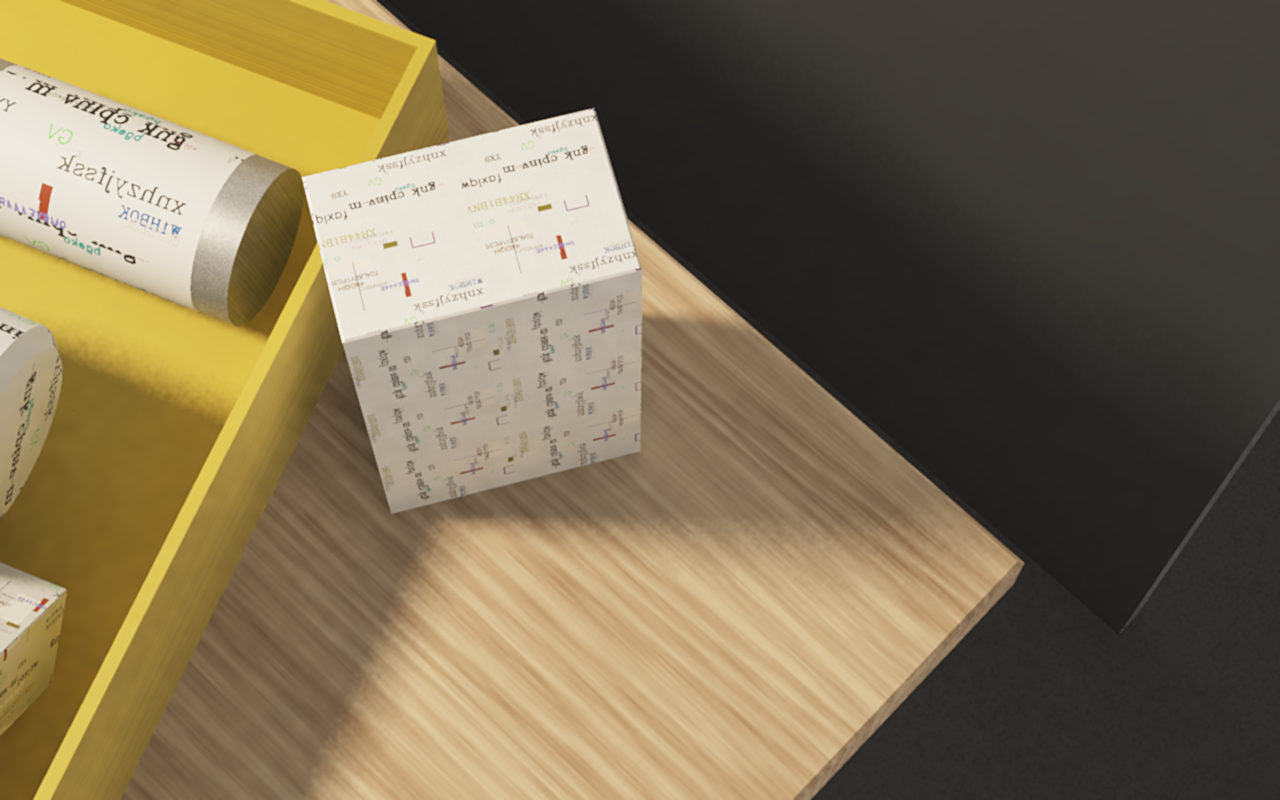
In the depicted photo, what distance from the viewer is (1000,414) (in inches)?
58.60

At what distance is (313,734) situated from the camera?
861mm

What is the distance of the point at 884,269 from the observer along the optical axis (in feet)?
4.792

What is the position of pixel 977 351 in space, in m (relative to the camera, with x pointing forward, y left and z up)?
(1.445, -0.205, 0.029)

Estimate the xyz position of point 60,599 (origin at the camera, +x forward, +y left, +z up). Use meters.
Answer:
(0.840, 0.205, -0.071)

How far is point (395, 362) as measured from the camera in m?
0.765

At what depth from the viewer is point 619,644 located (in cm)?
87.4

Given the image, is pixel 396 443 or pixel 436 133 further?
pixel 436 133

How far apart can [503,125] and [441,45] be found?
2.741ft

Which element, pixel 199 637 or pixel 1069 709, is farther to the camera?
pixel 1069 709

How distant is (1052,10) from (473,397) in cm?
42.6

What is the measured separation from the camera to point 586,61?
157.9 cm

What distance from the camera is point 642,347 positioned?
91.8 cm

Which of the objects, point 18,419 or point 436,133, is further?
point 436,133

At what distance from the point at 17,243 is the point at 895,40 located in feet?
1.651

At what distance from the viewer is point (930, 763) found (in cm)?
157.5

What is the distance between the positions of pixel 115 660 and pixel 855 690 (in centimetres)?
26.5
